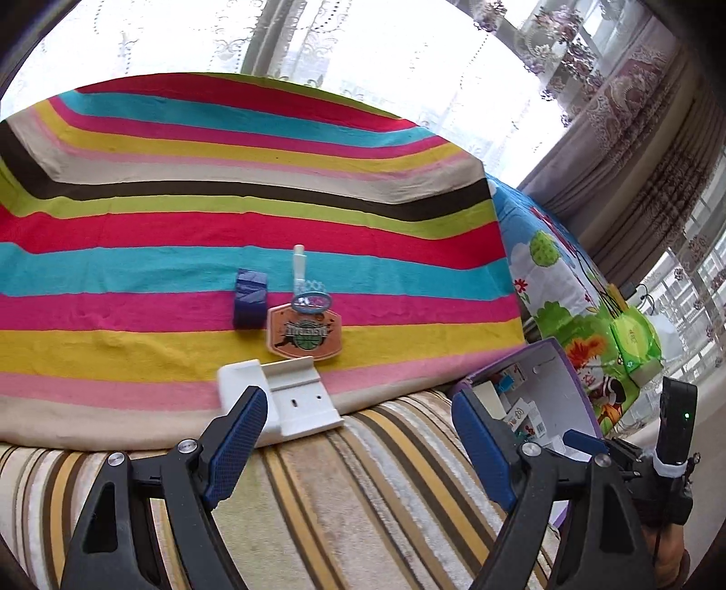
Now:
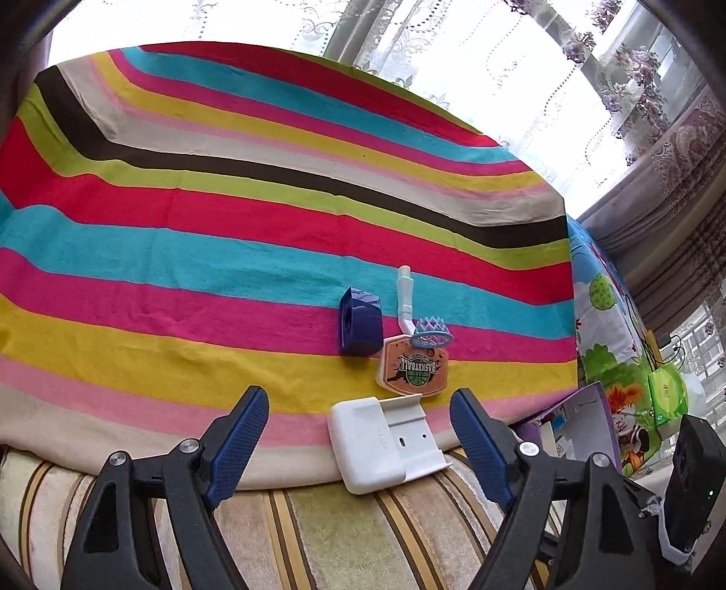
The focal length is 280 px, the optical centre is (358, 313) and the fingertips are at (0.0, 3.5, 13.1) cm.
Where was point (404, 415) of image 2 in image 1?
[296, 378]
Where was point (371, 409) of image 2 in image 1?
[249, 370]
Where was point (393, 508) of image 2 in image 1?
[275, 462]
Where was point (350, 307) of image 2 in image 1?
[238, 287]
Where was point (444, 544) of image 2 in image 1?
[323, 499]
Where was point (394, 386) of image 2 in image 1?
[282, 351]
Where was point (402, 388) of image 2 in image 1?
[291, 352]
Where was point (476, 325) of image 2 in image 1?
[385, 292]
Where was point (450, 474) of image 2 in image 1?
[343, 432]
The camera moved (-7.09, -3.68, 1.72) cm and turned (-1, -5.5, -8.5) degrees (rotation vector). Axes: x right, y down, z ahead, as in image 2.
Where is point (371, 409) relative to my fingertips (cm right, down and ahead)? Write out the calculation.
In image 1: (249, 370)
Lens distortion: too large to triangulate
Estimated depth: about 17.7 cm
Right of the camera: about 0.9 cm
Down from the camera: about 6.3 cm
Offset = (right, down, depth) - fingertips = (0.9, 6.3, 17.7) - (0.0, 3.5, 13.1) = (0.9, 2.8, 4.6) cm
Between the fingers? no
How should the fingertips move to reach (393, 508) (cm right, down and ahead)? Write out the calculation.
In image 1: (275, 462)
Lens distortion: too large to triangulate
Estimated depth: about 13.9 cm
Right of the camera: about 2.1 cm
Down from the camera: about 11.8 cm
Offset = (right, down, depth) - fingertips = (2.1, 11.8, 13.9) - (0.0, 3.5, 13.1) = (2.1, 8.3, 0.8) cm
Between the fingers? no
